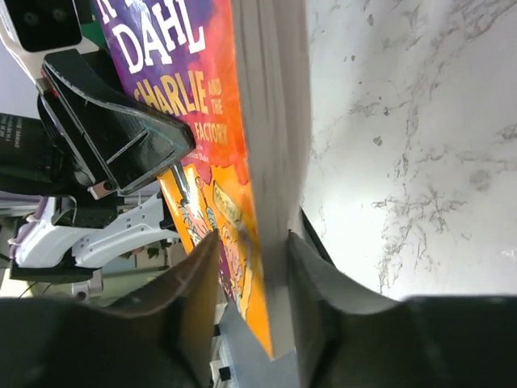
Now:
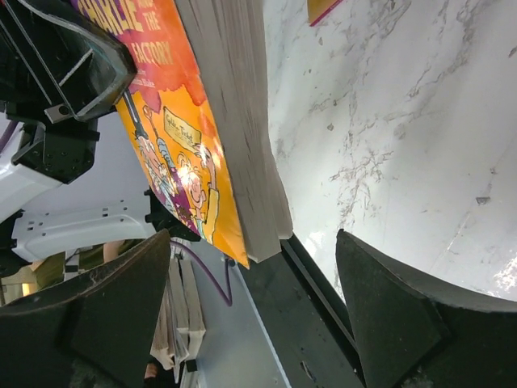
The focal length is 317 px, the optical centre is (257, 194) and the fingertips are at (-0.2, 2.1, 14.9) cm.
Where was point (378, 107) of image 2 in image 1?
[450, 136]
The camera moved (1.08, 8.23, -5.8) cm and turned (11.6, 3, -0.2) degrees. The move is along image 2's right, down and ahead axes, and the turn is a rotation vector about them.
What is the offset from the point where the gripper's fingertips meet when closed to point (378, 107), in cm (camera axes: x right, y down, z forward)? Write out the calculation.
Same point in image 1: (450, 136)
Lens distortion: small
With the camera's turn undone = (450, 136) rotated by (-11.6, -3, 0.2) degrees = (425, 202)
Disparity in y = 202 - 107 = 95 px
Pixels from centre = 202 - 194 = 8 px
Depth = (focal length * move down - pixels from centre * move ahead) / disparity = (317 * 8.23 - 8 * (-5.8)) / 95 = (2608.91 - (-46.4)) / 95 = 2655.31 / 95 = 28.0 cm
Right of the camera ≈ 10.8 cm
Down from the camera ≈ -7.8 cm
Offset = (right, down, depth) - fingertips = (10.8, -7.8, 28.0) - (-0.2, 2.1, 14.9) = (11.0, -9.9, 13.1) cm
If I closed now, would that point be between the fingertips? no
